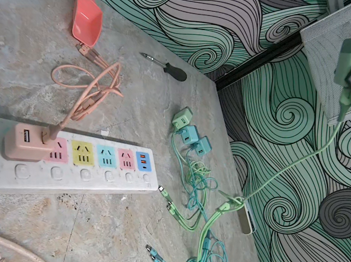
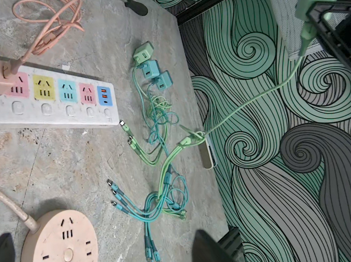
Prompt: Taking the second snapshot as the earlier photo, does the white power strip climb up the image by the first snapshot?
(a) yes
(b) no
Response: (b) no

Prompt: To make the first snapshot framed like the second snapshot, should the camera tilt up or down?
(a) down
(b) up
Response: (a) down

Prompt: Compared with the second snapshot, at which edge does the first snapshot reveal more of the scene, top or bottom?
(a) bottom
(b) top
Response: (b) top

